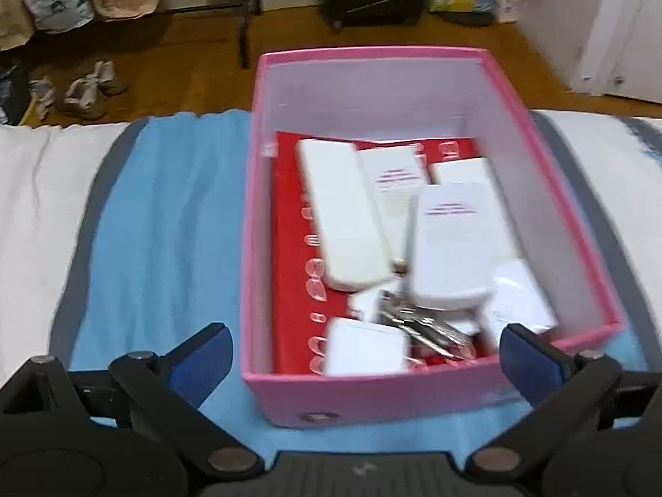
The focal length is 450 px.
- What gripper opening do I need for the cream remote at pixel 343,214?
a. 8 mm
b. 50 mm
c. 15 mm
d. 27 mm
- b
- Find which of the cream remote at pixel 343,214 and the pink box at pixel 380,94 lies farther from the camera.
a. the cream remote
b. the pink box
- b
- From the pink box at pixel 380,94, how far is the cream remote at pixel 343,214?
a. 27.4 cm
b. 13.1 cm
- b
